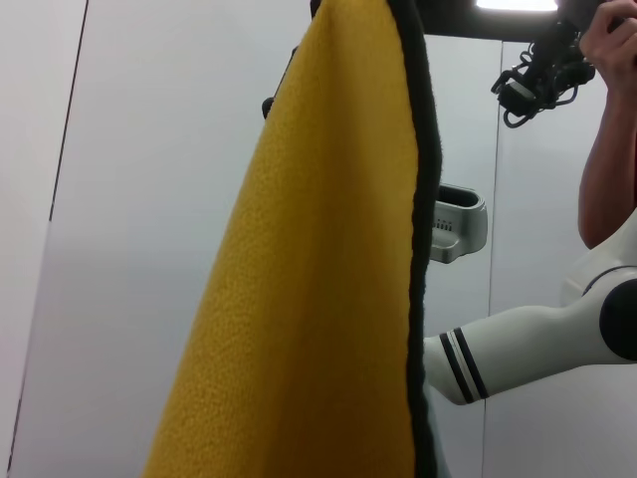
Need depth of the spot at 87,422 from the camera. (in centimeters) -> I'd say 74.8cm.
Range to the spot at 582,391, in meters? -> 0.971m, roughly.
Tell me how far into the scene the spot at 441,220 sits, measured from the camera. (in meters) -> Estimated at 0.390m.
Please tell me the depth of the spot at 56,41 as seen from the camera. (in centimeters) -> 76.1cm.
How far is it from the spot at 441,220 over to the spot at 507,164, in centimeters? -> 64.8cm
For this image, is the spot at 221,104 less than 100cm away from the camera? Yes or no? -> Yes.
